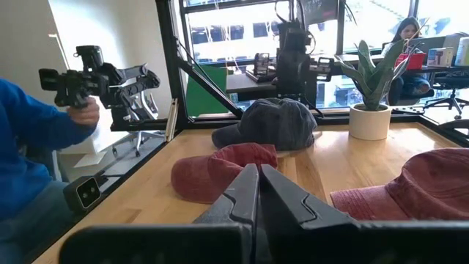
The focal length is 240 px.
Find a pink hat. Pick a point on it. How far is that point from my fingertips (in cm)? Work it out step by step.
Where the fingertips would meet: at (262, 174), depth: about 10.9 cm
Pink hat: at (204, 174), depth: about 40.4 cm
Forward = object depth - fingertip depth = 40.4 - 10.9 = 29.5 cm
Right of the fingertips: about -7.0 cm
Down from the fingertips: about 5.1 cm
Straight-line distance = sqrt(forward^2 + right^2 + down^2) = sqrt(29.5^2 + (-7.0)^2 + 5.1^2) = 30.7 cm
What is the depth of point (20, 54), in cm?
234.9
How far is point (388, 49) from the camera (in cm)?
50.7
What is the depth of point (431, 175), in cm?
32.3
